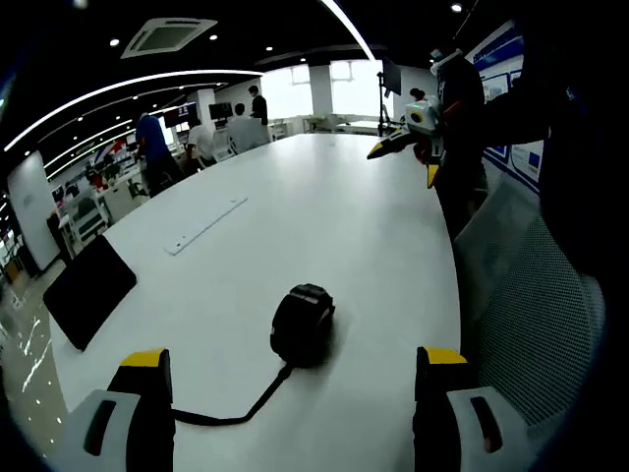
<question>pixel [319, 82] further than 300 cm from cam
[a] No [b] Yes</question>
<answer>[b]</answer>
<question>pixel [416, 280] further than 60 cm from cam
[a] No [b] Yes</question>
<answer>[a]</answer>
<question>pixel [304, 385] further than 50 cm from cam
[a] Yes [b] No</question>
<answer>[b]</answer>
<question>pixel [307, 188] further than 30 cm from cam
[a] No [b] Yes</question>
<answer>[b]</answer>
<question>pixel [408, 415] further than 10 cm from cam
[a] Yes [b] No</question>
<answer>[a]</answer>
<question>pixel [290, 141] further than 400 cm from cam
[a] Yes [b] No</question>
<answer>[b]</answer>
